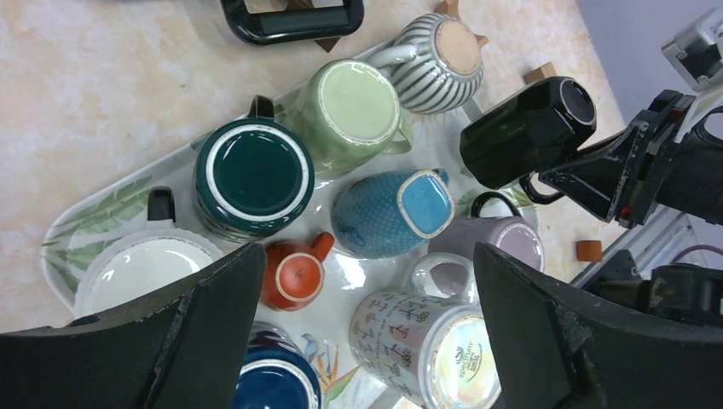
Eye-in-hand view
> A point further along the ray from the blue mug at pixel x=392, y=209 past the dark teal mug at pixel x=254, y=168 lies on which side of the dark teal mug at pixel x=254, y=168, left or right?
left
> If the camera image were mistakenly flipped horizontally, would the small orange mug at pixel x=294, y=259 appear to the left or right of the gripper?
right
> Would pushing the dark teal mug at pixel x=254, y=168 toward the blue mug at pixel x=392, y=209 send it rightward in this image?
yes
